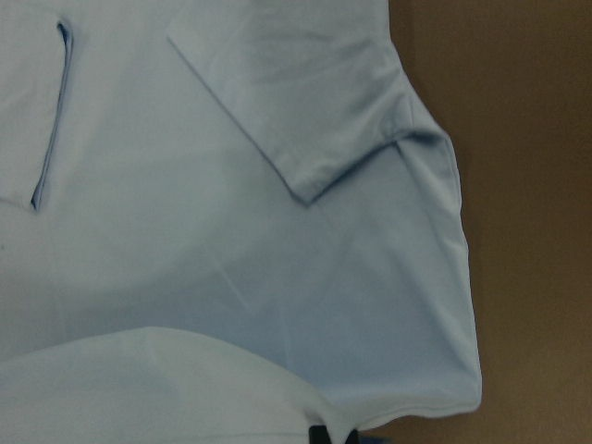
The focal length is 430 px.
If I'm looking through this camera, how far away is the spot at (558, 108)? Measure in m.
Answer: 0.262 meters
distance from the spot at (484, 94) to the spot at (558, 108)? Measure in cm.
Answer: 4.4 centimeters
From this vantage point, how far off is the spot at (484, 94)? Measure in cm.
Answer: 27.4 centimeters
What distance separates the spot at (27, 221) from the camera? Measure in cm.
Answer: 41.3 centimeters
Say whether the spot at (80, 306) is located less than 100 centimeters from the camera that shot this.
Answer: Yes
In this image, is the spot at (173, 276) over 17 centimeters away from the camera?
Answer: Yes
